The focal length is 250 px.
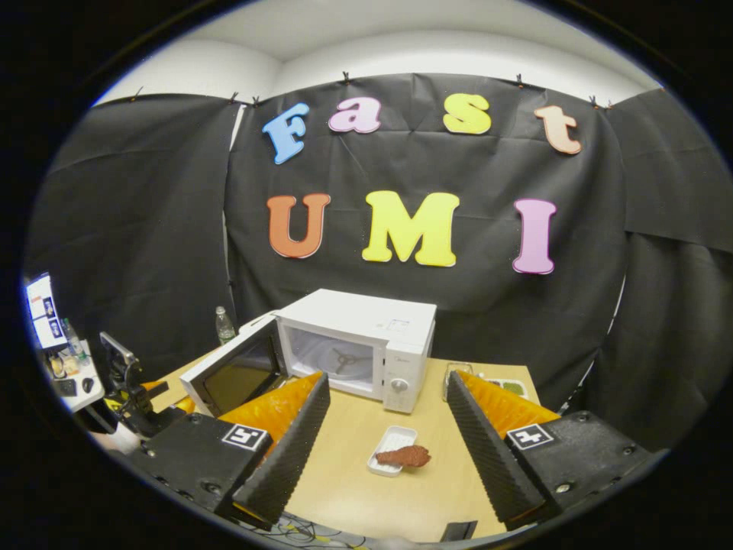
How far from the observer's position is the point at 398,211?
2.961 ft

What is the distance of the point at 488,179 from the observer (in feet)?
2.50

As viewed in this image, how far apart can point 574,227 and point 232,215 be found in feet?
5.04

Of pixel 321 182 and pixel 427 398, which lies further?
pixel 321 182

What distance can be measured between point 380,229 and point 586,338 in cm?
102.8

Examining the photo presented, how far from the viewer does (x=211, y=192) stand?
37.62 inches

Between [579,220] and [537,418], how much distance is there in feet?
3.14

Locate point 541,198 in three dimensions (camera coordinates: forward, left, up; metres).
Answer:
(0.681, -0.631, 0.322)

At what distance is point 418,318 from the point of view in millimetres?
637

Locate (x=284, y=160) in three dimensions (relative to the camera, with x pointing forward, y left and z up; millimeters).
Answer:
(972, 386, 597)

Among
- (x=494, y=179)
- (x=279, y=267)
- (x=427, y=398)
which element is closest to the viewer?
(x=427, y=398)

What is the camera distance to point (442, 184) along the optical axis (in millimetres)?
834

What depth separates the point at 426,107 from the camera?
30.20 inches

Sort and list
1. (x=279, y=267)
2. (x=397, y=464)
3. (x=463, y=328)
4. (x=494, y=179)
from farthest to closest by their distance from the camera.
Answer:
(x=279, y=267), (x=463, y=328), (x=494, y=179), (x=397, y=464)

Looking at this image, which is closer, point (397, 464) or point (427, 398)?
point (397, 464)

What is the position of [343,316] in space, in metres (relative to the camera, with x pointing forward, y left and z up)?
(0.637, 0.060, -0.125)

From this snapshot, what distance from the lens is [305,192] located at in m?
0.98

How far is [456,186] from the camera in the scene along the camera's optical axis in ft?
2.68

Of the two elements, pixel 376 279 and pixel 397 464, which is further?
pixel 376 279

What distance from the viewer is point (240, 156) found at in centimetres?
102.1

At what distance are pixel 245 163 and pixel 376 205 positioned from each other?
29.69 inches

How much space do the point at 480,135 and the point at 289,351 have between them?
1082 millimetres

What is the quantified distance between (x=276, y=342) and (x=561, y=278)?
0.99 meters
